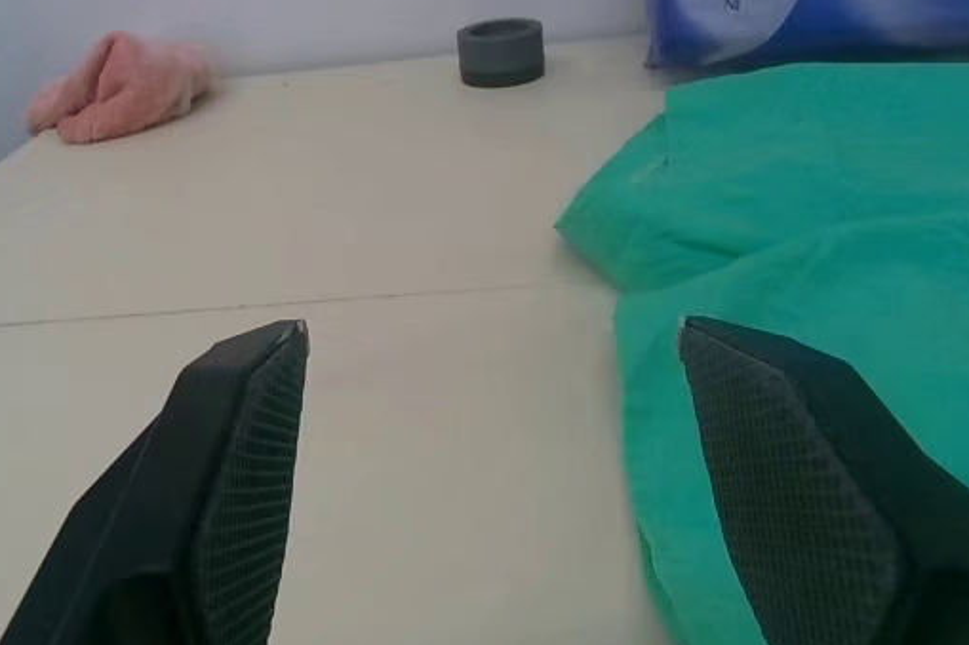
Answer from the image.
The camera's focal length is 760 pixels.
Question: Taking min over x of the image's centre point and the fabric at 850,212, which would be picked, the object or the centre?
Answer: the centre

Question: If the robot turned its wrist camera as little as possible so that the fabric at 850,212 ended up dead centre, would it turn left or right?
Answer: right

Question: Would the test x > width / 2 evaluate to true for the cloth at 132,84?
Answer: no

